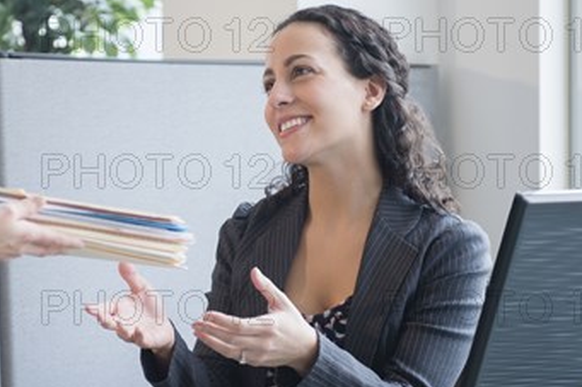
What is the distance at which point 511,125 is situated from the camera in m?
3.36

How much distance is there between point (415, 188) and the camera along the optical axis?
2482 mm

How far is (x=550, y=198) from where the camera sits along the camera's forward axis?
5.42ft

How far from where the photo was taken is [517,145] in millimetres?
3357

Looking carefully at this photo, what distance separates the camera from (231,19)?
3.57m

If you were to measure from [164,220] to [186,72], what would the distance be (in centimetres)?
137

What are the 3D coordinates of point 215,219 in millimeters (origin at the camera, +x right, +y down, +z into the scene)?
(-162, 55, 3050)

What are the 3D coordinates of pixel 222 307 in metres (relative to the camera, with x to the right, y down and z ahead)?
(-0.12, 0.20, 2.51)

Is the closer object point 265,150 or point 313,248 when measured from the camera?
point 313,248

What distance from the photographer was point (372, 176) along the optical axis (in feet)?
8.32

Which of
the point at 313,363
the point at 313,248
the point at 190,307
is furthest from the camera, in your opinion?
the point at 190,307

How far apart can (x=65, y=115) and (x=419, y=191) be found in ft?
2.58

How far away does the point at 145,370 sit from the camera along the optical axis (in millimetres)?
2228

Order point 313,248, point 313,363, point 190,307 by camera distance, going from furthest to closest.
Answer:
point 190,307
point 313,248
point 313,363

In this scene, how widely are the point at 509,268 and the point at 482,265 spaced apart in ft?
2.31

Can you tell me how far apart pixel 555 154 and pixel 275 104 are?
1048 millimetres

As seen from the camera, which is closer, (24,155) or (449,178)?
(24,155)

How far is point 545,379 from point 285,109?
2.88 feet

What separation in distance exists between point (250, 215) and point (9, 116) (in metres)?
0.55

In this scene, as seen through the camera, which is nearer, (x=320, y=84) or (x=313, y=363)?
(x=313, y=363)

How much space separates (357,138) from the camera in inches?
99.9

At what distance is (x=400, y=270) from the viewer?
2.33 meters

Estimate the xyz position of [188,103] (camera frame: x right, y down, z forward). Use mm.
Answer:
(-217, -191, 2996)
